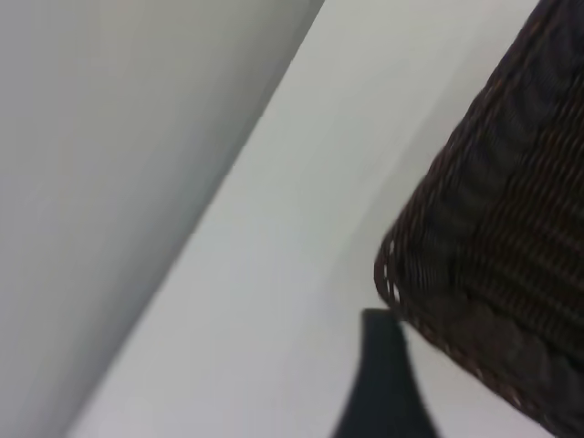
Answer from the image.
Checking: how far is the point at (202, 400) from my camera right now, in inches?
Answer:
about 24.0 in
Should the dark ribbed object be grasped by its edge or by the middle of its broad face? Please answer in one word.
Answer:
Edge
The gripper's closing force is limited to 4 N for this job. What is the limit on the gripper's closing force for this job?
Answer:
4 N
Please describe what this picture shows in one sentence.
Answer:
A dark brown or black object with a ribbed, woven-looking texture rests on a plain white surface, with a blurred dark shape at the bottom edge and a grey area at the upper left.
how far between the black basket at (492, 265) and the point at (195, 201)
I need it in inches.
Answer:
about 15.5 in
